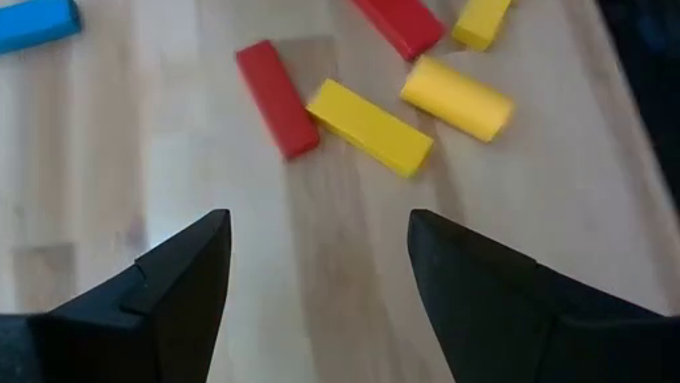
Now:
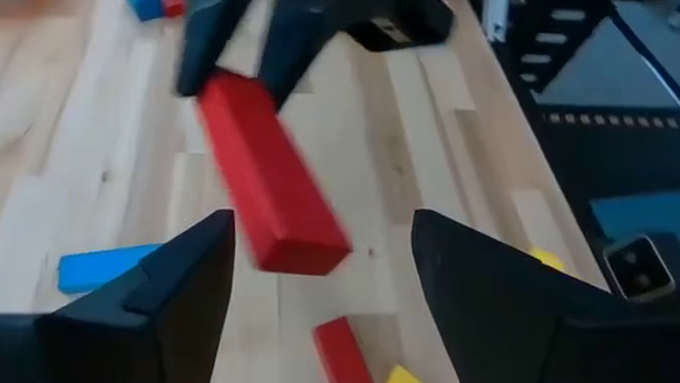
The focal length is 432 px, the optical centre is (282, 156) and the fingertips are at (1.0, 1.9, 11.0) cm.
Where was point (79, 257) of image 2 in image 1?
out of view
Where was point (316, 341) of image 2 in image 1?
[238, 65]
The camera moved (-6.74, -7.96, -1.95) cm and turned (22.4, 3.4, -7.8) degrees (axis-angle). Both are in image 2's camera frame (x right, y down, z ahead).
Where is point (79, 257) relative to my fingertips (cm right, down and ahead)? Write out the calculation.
Same point in image 1: out of view, so can't triangulate
Estimated depth ≈ 30.8 cm
Right of the camera ≈ -14.6 cm
Down from the camera ≈ 7.3 cm
Offset = (right, down, depth) − fingertips = (-14.6, 7.3, 30.8) − (1.0, 1.9, 11.0) = (-15.6, 5.4, 19.8) cm
Between the fingers? no
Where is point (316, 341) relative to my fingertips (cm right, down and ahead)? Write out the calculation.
Same point in image 1: (238, 65)
Lens distortion: small
Without the rotation = (238, 65) rotated by (-22.4, -3.4, 7.8) degrees = (213, 229)
Disparity in y = 229 − 341 = -112 px
Pixels from centre = 229 − 156 = 73 px
Depth = (focal length × move down − pixels from centre × move ahead) / disparity = (432 × (-7.96) − 73 × (-1.95)) / (-112) = (-3438.72 − (-142.35)) / (-112) = -3296.37 / (-112) = 29.4 cm
Right of the camera = (x − centre x) × depth / focal length = (316 − 282) × 29.4 / 432 = 2.3 cm
Down from the camera = (y − centre y) × depth / focal length = (341 − 156) × 29.4 / 432 = 12.6 cm
Offset = (right, down, depth) − fingertips = (2.3, 12.6, 29.4) − (1.0, 1.9, 11.0) = (1.3, 10.7, 18.4) cm
Between the fingers? no
